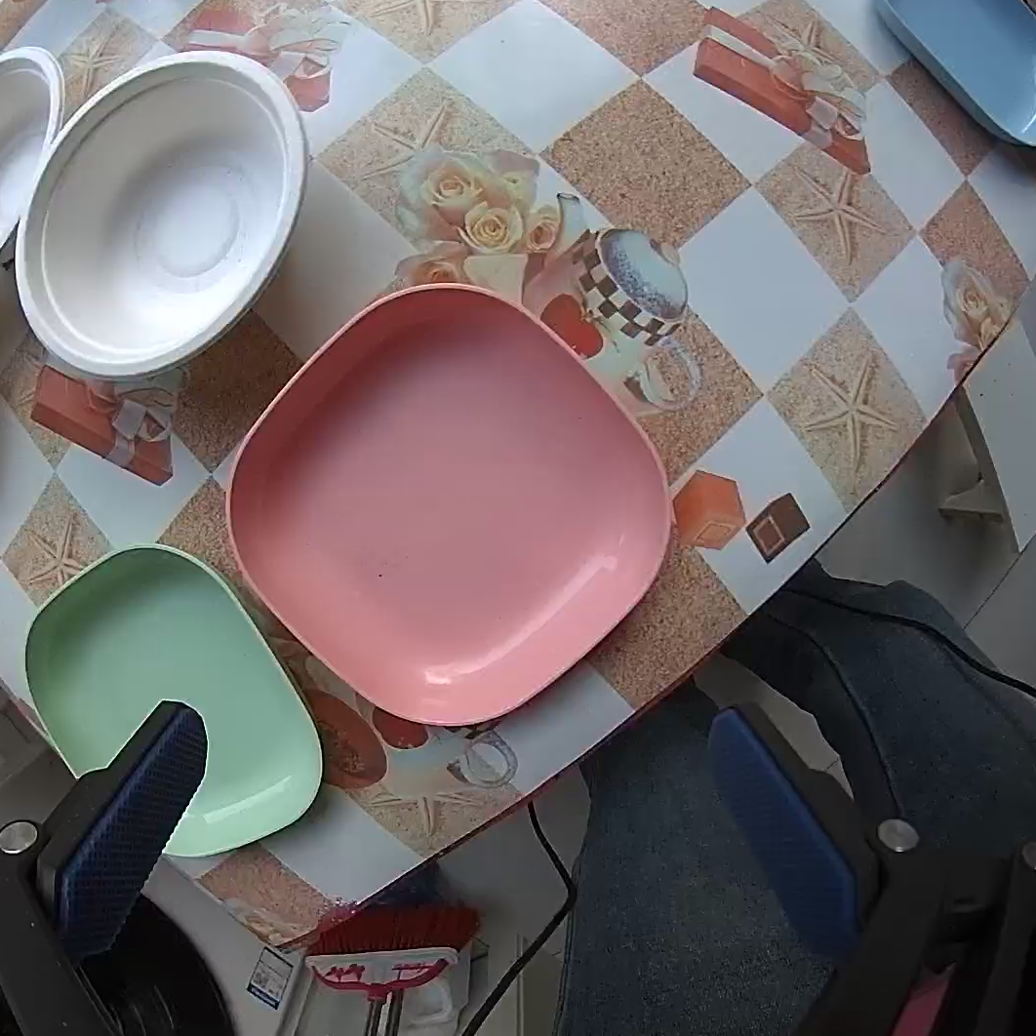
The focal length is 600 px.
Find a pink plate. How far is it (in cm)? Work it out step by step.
Position in the image: (451, 511)
Edge pixels: (305, 365), (589, 649)
Apparent size = √((589 − 305)² + (649 − 365)²) = 402 px
True size ≈ 15.1 cm
Depth = focal length × true size ÷ apparent size = 600 × 15.1 ÷ 402 = 22.5 cm
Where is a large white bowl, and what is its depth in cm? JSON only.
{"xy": [158, 220], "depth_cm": 22.2}
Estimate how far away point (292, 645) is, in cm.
25.6
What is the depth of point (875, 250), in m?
0.198
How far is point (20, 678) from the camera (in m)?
0.271
